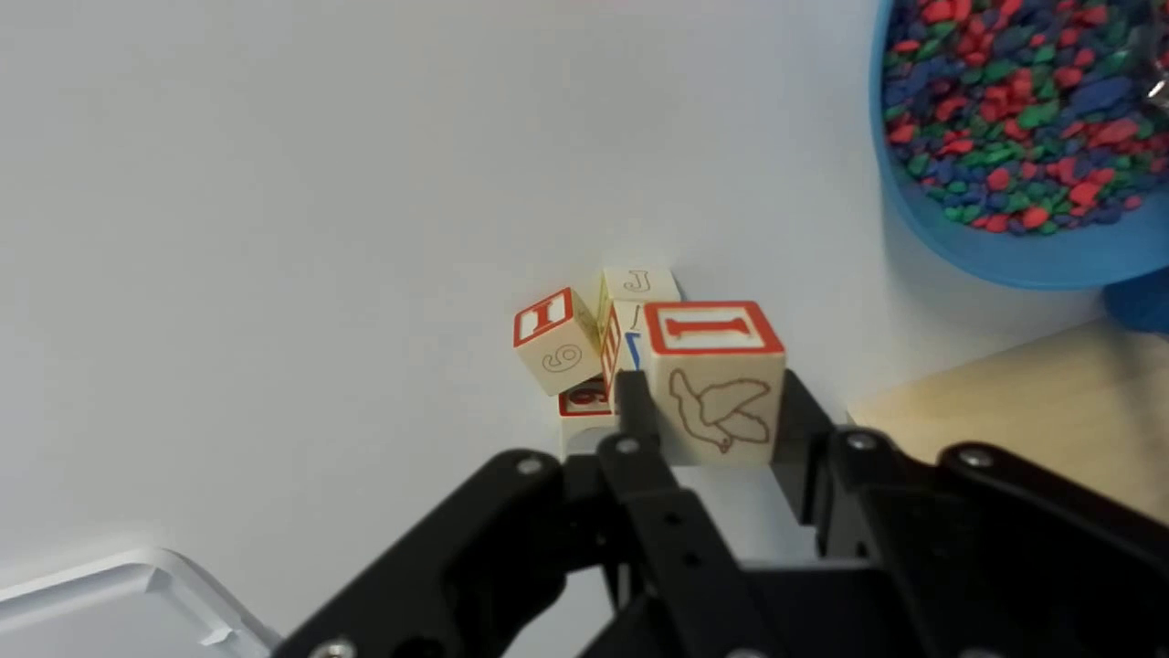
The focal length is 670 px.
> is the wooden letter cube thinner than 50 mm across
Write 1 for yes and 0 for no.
1
